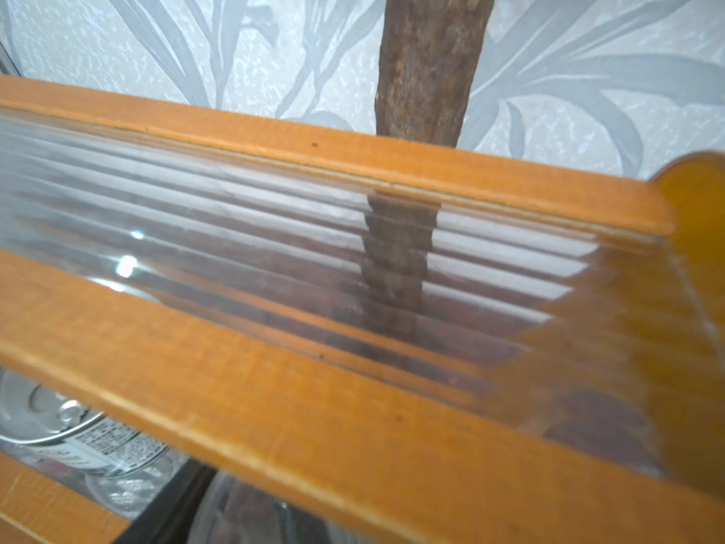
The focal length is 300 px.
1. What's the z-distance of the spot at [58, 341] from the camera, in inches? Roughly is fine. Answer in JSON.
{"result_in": 2}
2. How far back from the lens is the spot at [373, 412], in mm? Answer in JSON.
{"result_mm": 51}
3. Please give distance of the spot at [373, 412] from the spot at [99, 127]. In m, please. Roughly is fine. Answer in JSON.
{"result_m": 0.15}
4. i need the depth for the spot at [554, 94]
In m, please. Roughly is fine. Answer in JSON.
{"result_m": 0.36}
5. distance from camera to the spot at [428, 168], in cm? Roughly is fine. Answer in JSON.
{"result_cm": 10}
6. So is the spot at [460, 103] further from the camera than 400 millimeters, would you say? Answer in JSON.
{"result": false}
